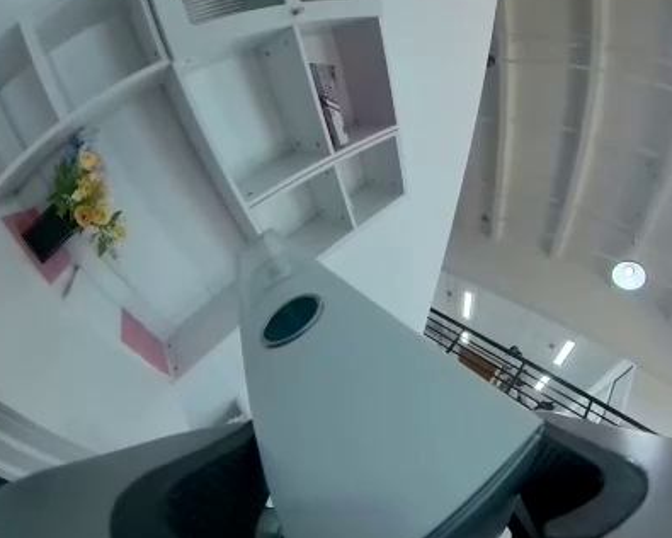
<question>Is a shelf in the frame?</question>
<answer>Yes.</answer>
